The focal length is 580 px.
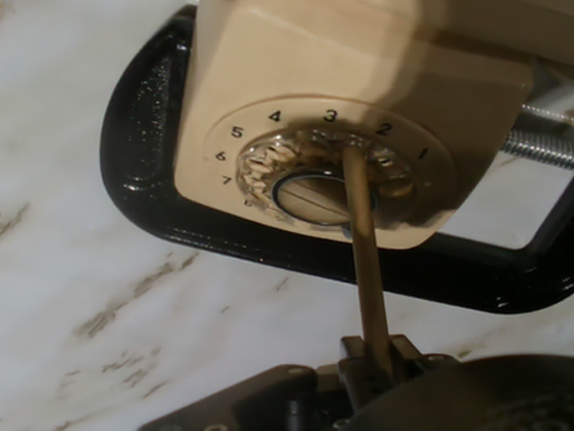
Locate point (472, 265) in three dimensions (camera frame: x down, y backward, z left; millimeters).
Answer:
(30, -360, -114)

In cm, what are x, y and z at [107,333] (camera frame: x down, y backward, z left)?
(8.6, -42.1, 13.0)

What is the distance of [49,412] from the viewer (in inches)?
18.76

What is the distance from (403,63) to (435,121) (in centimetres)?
2.8

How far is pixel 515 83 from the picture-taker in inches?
7.83

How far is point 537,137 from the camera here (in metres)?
0.30

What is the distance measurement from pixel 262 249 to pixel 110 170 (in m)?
0.10

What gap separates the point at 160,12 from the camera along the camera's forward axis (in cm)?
28.9

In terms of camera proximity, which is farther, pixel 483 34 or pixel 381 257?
pixel 381 257

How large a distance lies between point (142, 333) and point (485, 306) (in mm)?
237

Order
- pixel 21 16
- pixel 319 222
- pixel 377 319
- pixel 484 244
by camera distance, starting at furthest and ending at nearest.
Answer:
pixel 484 244 → pixel 21 16 → pixel 319 222 → pixel 377 319

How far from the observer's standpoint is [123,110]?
0.30m

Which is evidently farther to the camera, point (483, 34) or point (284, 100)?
point (284, 100)

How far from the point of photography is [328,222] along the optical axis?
10.47 inches

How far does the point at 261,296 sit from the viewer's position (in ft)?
1.29

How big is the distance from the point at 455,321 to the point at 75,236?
0.26m

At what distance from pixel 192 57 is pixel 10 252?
0.719 feet

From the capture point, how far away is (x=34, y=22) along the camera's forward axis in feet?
0.97

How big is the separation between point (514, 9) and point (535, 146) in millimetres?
142

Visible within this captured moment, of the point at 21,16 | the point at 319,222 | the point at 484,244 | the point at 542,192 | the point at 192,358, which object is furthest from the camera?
the point at 192,358

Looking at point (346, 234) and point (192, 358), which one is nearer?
point (346, 234)

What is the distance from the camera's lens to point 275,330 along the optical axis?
0.41 meters

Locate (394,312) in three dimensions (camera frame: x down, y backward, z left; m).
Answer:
(0.066, -0.398, -0.073)
